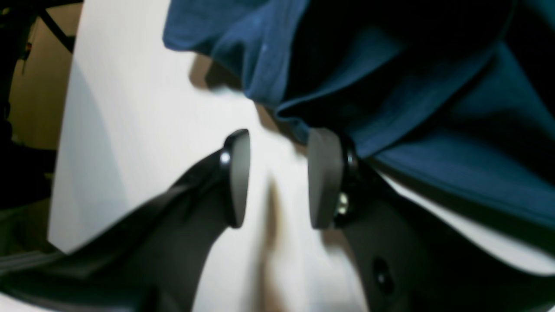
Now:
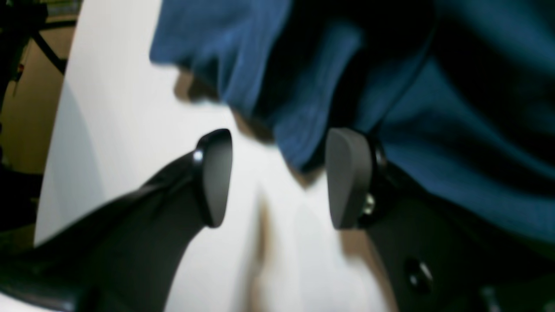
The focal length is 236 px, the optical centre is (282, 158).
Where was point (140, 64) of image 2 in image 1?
[153, 46]
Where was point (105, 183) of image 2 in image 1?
[120, 167]
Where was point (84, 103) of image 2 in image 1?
[95, 86]
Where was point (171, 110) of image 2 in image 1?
[188, 97]
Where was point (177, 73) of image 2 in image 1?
[194, 56]
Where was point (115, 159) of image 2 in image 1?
[130, 146]
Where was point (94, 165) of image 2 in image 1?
[108, 151]
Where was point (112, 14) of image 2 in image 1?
out of view
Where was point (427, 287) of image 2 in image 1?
on the gripper
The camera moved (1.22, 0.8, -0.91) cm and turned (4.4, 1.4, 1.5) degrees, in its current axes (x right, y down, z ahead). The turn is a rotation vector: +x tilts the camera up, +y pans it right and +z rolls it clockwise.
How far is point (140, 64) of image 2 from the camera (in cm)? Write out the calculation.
In image 1: (153, 46)
Lens distortion: small
Corrected for the turn = (153, 46) rotated by (-4.4, -1.4, -1.5) degrees = (147, 69)
Disparity in x = 147 − 140 = 7 px, too small to triangulate
Estimated depth ≈ 22.4 cm
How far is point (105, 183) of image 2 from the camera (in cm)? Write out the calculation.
In image 1: (120, 167)
Lens distortion: small
Corrected for the turn = (120, 167) rotated by (-4.4, -1.4, -1.5) degrees = (111, 190)
Disparity in y = 190 − 183 = 7 px, too small to triangulate
Estimated depth ≈ 22.1 cm
